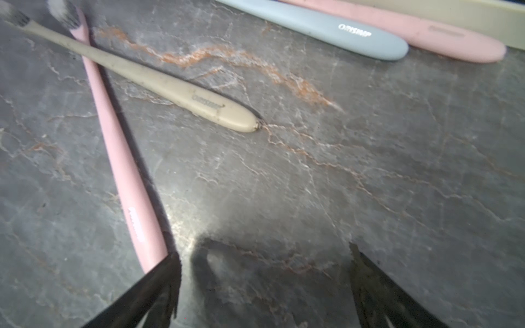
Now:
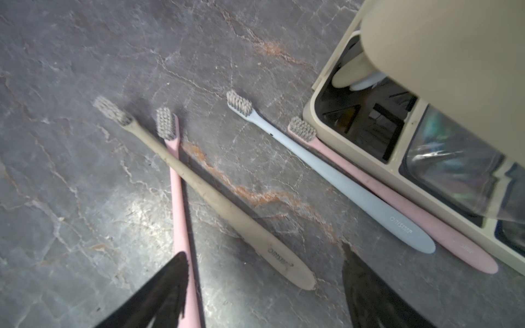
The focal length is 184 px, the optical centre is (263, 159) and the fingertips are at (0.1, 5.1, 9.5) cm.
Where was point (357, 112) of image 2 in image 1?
out of view
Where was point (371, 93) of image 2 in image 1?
out of view
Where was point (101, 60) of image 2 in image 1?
out of view
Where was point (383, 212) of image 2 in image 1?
[329, 24]
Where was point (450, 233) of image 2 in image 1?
[425, 23]
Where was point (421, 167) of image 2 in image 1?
out of view
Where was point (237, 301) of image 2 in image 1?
[180, 168]
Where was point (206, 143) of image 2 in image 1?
[125, 23]
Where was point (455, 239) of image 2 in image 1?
[434, 29]
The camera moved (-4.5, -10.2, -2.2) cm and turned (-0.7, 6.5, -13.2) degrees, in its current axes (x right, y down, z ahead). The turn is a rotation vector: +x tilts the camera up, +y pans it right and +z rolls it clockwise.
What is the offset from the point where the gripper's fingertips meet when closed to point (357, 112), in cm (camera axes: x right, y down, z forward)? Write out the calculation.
Same point in image 1: out of view, so can't triangulate
Depth ≈ 13.5 cm
Right of the camera ≈ 6.9 cm
Down from the camera ≈ -3.2 cm
From the fingertips = (right, down, depth) - fingertips = (6.9, -3.2, 13.5) - (0.1, 5.1, 9.5) = (6.8, -8.3, 4.0) cm
Between the fingers? no
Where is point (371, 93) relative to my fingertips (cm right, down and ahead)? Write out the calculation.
Same point in image 1: out of view, so can't triangulate
Depth ≈ 13.6 cm
Right of the camera ≈ 8.0 cm
Down from the camera ≈ -4.5 cm
From the fingertips = (right, down, depth) - fingertips = (8.0, -4.5, 13.6) - (0.1, 5.1, 9.5) = (7.9, -9.6, 4.1) cm
Between the fingers? no
